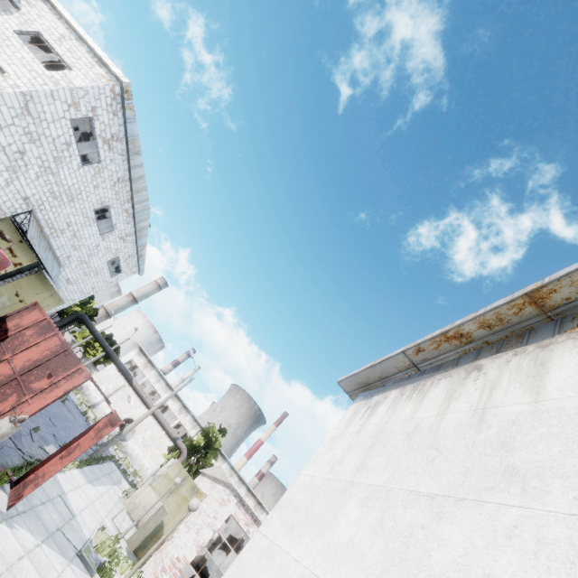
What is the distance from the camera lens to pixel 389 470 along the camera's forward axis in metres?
4.46

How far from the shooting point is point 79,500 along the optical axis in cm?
1312

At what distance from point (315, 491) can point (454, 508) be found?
315cm

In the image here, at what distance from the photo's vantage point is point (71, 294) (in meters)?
24.7

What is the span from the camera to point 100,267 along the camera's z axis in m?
24.5

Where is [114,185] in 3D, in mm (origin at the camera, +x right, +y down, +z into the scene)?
(-11376, -6731, 18812)

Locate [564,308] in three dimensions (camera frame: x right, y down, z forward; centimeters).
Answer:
(423, 30, 443)

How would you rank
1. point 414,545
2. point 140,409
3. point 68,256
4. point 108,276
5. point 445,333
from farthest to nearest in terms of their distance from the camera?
1. point 140,409
2. point 108,276
3. point 68,256
4. point 445,333
5. point 414,545

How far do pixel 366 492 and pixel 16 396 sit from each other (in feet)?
33.7

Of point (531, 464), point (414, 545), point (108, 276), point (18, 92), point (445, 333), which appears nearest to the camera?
point (531, 464)

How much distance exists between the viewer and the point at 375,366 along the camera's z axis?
743 centimetres

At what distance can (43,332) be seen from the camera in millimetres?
10633

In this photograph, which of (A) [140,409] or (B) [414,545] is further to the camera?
(A) [140,409]

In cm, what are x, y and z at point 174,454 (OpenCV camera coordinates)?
(-1074, 1557, 2716)

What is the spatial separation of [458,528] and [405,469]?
4.39 feet

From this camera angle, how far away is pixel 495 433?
358 centimetres

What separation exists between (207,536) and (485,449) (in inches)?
578

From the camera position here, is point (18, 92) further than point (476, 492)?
Yes

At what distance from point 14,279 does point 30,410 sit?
52.5ft

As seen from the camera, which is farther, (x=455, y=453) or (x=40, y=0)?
(x=40, y=0)

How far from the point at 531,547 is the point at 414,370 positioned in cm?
448

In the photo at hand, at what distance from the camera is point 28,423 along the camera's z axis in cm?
1386

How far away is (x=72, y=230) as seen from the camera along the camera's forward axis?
19.4 metres
